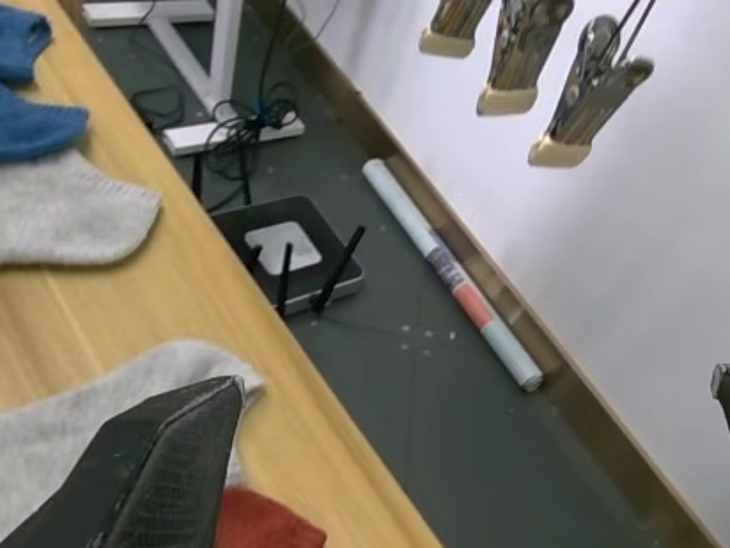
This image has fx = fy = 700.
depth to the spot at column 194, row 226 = 432 mm
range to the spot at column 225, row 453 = 102 mm
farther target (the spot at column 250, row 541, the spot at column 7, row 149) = the spot at column 7, row 149
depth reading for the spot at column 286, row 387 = 368 mm
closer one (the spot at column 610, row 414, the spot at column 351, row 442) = the spot at column 351, row 442
